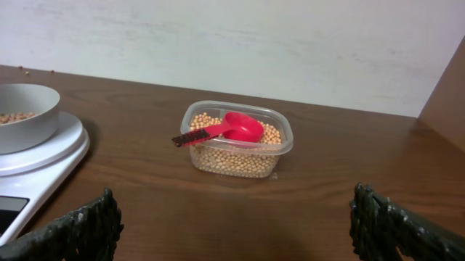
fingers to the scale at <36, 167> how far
29 cm

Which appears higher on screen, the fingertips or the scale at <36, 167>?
the scale at <36, 167>

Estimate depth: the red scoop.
35 cm

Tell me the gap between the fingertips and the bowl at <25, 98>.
38 cm

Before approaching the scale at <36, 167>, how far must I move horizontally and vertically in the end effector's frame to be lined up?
left: 23 cm; down: 9 cm

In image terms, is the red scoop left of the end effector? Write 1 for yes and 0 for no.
0

